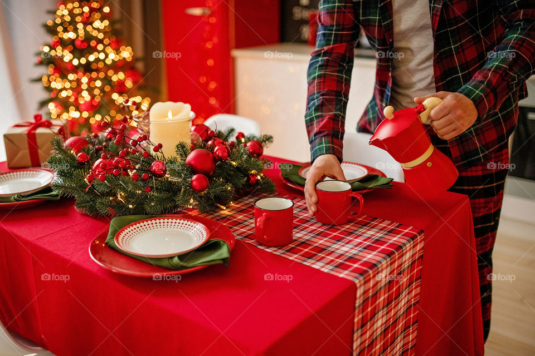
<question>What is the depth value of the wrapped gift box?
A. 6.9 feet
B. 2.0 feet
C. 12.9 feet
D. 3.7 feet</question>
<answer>A</answer>
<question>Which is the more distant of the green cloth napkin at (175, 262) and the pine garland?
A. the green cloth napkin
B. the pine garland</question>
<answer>B</answer>
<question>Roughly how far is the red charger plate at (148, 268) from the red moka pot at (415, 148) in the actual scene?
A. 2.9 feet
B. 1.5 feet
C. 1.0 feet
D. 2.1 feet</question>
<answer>D</answer>
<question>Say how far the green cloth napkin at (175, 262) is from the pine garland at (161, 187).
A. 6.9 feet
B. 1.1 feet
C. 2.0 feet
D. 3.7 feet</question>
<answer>B</answer>
